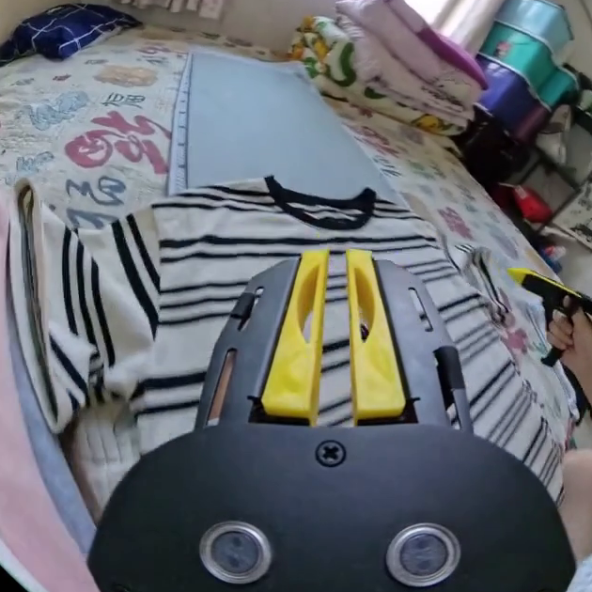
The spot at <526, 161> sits 158.8 centimeters from the camera.
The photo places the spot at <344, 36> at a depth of 73.9 centimeters.
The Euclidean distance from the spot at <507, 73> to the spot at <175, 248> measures 227.2 centimeters.
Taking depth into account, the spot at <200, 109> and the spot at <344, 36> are 80.2 centimeters apart.
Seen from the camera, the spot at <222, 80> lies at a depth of 65.0 centimeters.
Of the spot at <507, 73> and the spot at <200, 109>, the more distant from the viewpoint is the spot at <507, 73>.
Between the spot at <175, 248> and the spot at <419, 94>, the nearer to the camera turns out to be the spot at <175, 248>.
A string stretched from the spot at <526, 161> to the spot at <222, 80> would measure 262.0 centimeters.
